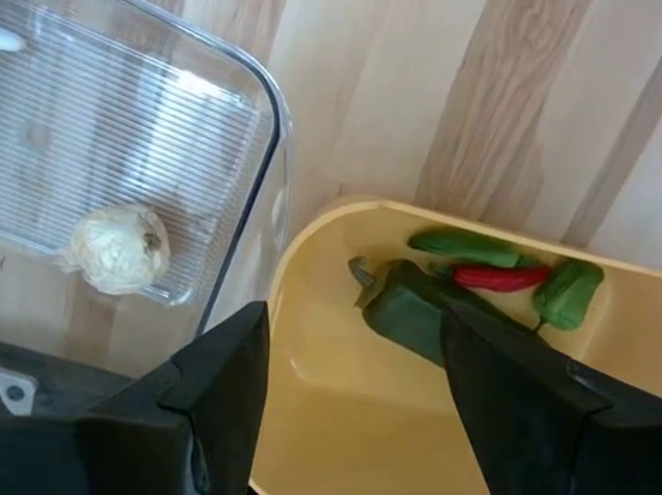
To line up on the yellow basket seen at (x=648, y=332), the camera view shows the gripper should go down.
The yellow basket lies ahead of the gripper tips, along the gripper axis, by 10.6cm.
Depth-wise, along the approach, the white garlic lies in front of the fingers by 9.4cm.
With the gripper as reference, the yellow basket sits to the right.
